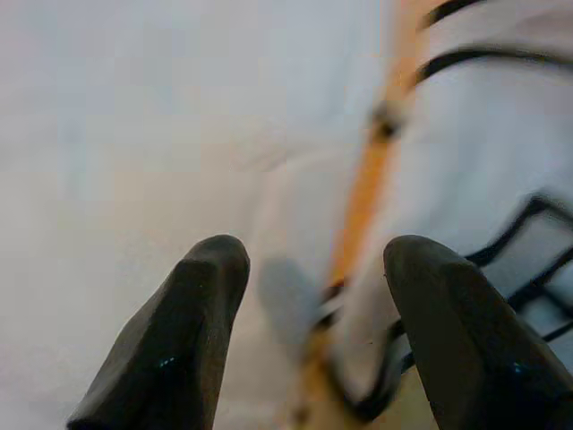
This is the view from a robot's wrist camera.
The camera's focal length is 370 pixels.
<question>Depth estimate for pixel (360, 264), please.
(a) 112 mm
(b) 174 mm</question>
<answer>a</answer>
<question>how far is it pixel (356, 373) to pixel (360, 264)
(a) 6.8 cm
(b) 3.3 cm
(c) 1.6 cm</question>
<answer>b</answer>
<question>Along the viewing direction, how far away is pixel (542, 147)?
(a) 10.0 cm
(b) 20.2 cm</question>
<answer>a</answer>
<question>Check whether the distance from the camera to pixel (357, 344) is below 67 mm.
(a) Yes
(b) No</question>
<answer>b</answer>
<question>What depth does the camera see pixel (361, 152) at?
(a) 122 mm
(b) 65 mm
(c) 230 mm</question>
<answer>a</answer>
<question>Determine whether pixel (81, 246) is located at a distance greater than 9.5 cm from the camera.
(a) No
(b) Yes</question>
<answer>b</answer>
